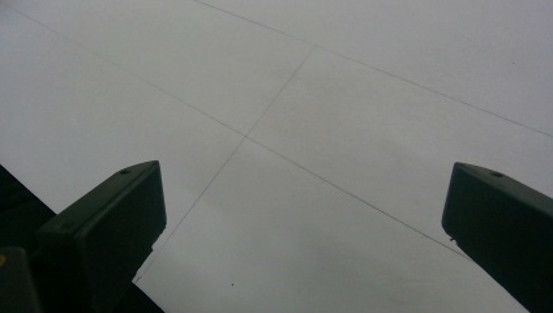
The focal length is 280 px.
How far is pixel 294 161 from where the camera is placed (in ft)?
0.596

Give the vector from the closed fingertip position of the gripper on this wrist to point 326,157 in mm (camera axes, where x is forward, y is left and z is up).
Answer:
(67, -23, 6)

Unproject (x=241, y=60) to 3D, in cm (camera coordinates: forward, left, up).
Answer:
(22.2, 2.7, 7.5)

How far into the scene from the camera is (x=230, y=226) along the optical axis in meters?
0.169

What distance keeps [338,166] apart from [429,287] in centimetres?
8.0

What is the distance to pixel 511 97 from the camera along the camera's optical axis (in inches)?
7.18

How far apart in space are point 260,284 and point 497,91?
194 millimetres

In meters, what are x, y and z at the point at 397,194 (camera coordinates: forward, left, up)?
(0.165, -0.071, -0.023)

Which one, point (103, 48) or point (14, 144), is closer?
point (14, 144)

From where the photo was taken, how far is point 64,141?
0.209m

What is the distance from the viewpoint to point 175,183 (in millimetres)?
184

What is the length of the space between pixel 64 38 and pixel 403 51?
294 mm

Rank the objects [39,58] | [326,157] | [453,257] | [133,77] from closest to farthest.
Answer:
[453,257], [326,157], [133,77], [39,58]

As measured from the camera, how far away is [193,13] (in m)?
0.252

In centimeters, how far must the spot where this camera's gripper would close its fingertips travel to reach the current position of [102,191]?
6.7

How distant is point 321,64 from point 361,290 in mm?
153

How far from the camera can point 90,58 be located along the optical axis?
0.243 metres

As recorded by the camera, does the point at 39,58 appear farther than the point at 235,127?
Yes

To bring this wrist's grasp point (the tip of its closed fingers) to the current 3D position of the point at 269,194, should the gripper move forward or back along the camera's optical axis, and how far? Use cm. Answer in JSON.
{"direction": "forward", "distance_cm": 6.1}

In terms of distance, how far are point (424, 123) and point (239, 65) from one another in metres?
0.139

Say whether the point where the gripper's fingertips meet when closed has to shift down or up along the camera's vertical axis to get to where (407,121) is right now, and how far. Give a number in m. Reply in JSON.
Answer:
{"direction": "up", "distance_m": 0.029}

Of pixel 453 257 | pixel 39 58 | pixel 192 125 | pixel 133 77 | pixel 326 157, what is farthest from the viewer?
pixel 39 58

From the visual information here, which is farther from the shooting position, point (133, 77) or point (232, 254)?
point (133, 77)

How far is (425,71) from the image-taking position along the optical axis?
7.82 inches

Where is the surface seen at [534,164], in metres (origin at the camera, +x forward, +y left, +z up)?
(0.163, -0.149, -0.005)

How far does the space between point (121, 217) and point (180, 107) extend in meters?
0.153

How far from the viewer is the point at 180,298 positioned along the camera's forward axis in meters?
0.155
